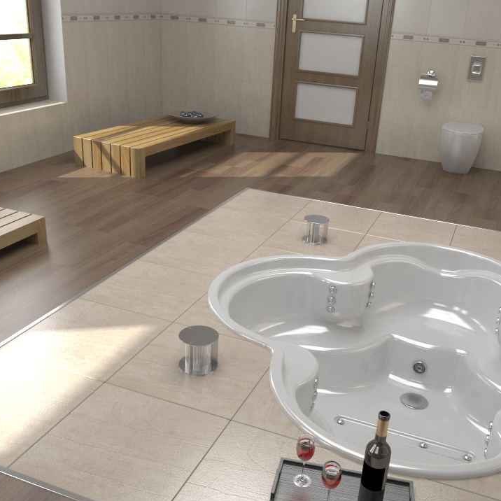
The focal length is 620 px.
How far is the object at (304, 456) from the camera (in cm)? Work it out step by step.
Opposite edges: (306, 434), (301, 487)
Actual span ≈ 15.3 cm
Apparent span = √((306 - 301)² + (487 - 434)²) = 53 px
Depth = focal length × actual span / apparent span = 620 × 15.3 / 53 = 179.0 cm
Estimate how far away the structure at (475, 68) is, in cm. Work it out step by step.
Opposite edges: (478, 56), (474, 81)
Actual span ≈ 21.4 cm
Apparent span = √((478 - 474)² + (81 - 56)²) = 25 px
Depth = focal length × actual span / apparent span = 620 × 21.4 / 25 = 530.7 cm
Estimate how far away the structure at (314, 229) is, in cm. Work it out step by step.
Opposite edges: (315, 214), (315, 244)
Actual span ≈ 17.3 cm
Apparent span = 244 - 214 = 30 px
Depth = focal length × actual span / apparent span = 620 × 17.3 / 30 = 357.5 cm
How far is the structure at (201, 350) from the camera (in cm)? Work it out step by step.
Opposite edges: (198, 325), (198, 375)
Actual span ≈ 18.9 cm
Apparent span = 375 - 325 = 50 px
Depth = focal length × actual span / apparent span = 620 × 18.9 / 50 = 234.4 cm
